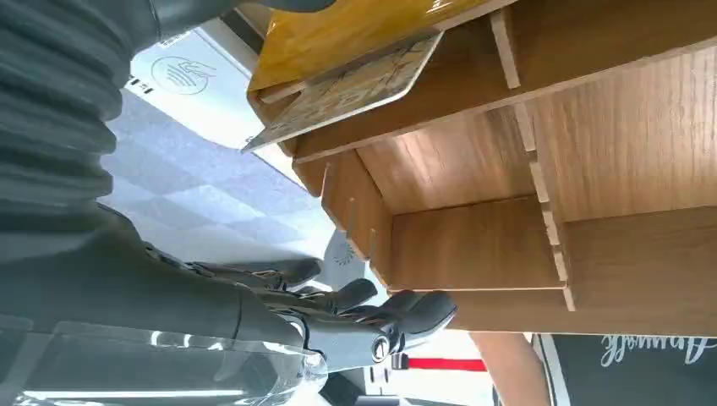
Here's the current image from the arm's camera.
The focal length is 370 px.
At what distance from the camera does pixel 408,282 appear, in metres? 0.211
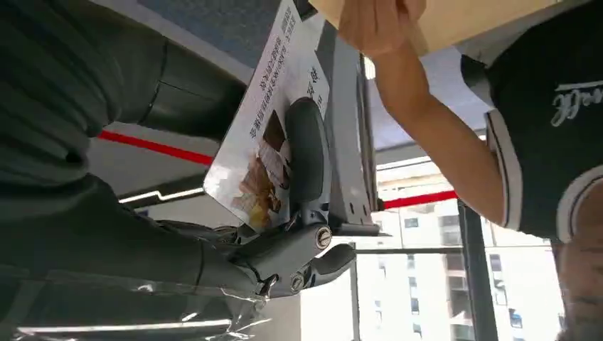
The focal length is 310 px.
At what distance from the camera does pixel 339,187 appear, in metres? 1.218
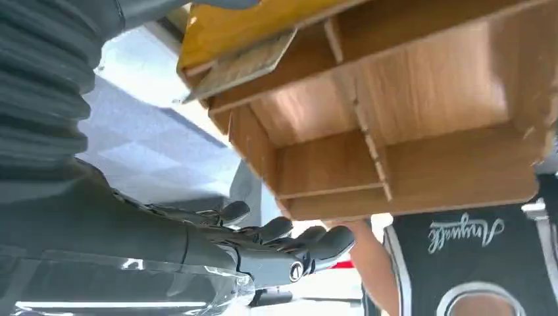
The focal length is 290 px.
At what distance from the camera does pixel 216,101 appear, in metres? 0.197
